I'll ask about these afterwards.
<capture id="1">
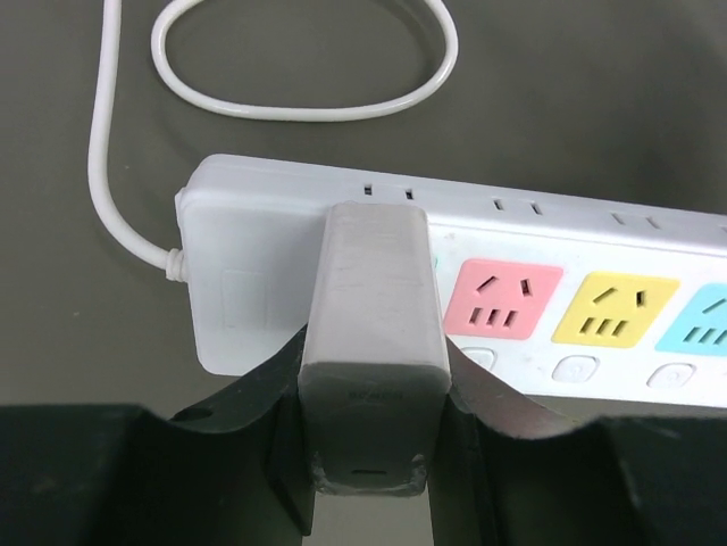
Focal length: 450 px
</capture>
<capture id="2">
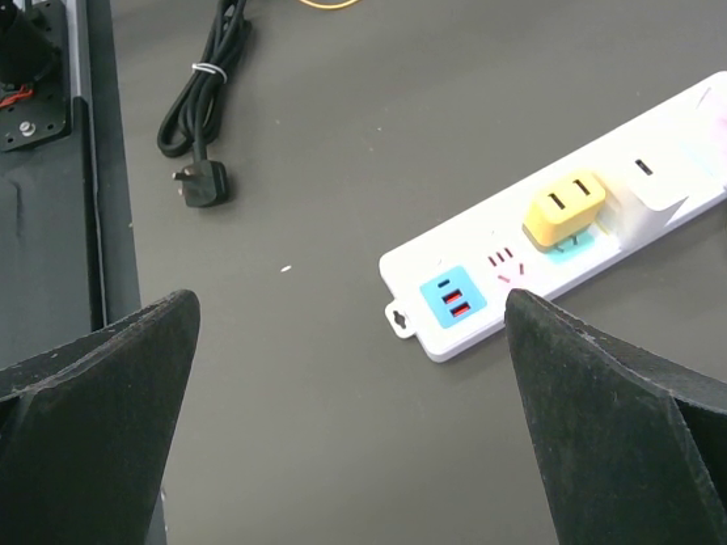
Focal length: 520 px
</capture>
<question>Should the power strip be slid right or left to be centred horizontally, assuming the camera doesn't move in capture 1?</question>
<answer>right</answer>
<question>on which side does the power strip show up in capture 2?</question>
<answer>right</answer>
